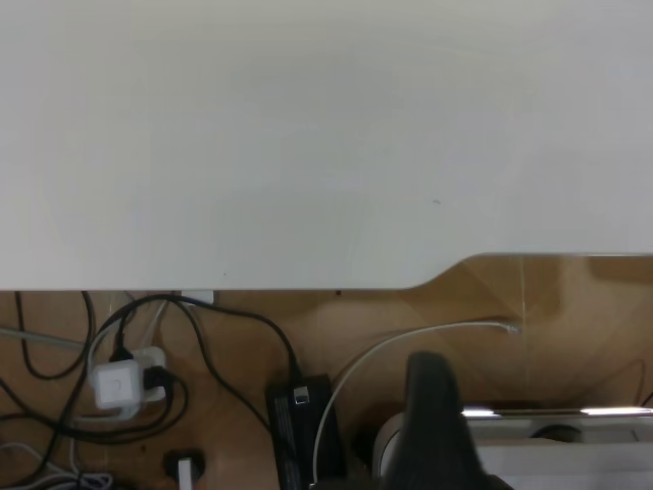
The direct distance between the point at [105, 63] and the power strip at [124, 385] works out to 30.3 in.
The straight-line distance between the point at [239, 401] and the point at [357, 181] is 35.1 in.
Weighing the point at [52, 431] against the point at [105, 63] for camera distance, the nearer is the point at [105, 63].
